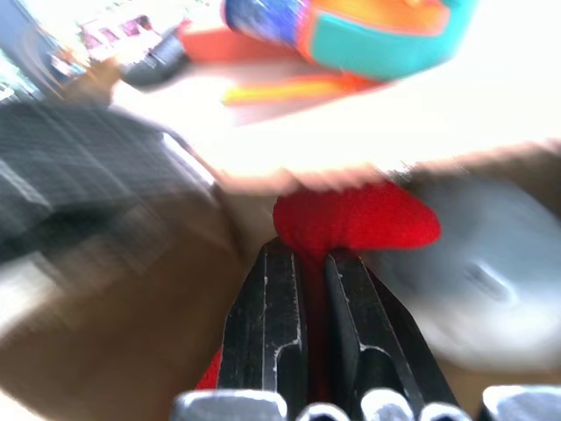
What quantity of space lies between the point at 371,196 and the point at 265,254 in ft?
0.104

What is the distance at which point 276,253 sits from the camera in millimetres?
76

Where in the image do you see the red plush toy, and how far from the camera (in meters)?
(355,219), 0.085 meters

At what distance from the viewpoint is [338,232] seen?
84mm

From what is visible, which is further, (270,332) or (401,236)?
(401,236)

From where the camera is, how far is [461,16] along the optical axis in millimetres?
103

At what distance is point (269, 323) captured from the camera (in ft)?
0.201

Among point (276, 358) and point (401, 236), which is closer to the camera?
point (276, 358)

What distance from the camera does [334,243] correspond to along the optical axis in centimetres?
8.4

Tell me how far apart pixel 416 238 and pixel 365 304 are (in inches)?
1.21

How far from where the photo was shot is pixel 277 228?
84 mm

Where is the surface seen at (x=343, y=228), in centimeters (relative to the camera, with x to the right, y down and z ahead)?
(1.6, 0.4, 8.4)

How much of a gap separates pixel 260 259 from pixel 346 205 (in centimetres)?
2.6

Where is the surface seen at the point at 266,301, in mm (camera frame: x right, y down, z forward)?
(-2, 17, 65)

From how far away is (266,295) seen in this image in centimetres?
6.6

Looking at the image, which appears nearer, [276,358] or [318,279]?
[276,358]

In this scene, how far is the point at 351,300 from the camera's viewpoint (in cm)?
6.5
